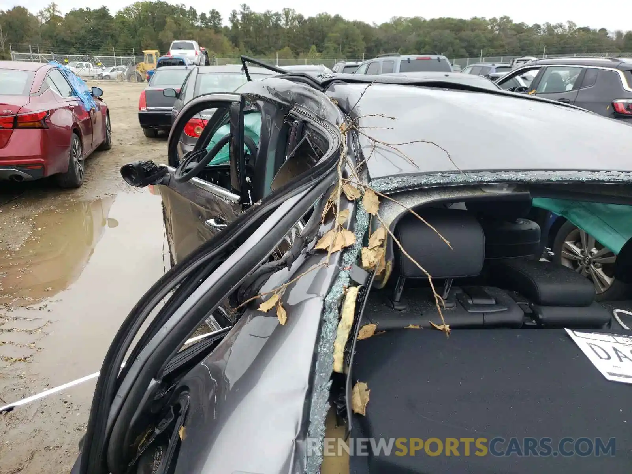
Let me know the depth of the car door frame at column 198, row 190. I need it in feet. No need to be exact.

12 feet

